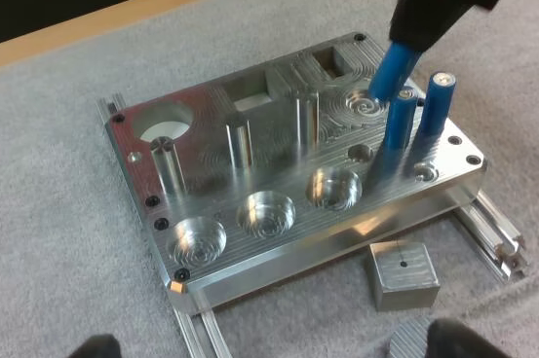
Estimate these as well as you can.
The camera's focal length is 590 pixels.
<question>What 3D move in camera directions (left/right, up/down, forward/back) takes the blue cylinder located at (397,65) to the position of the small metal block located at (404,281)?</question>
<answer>right by 2.6 cm, down by 12.8 cm, forward by 9.1 cm</answer>
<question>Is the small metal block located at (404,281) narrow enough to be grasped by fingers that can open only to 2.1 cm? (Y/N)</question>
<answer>N</answer>
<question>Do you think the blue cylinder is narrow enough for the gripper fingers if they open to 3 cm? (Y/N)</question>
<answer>Y</answer>
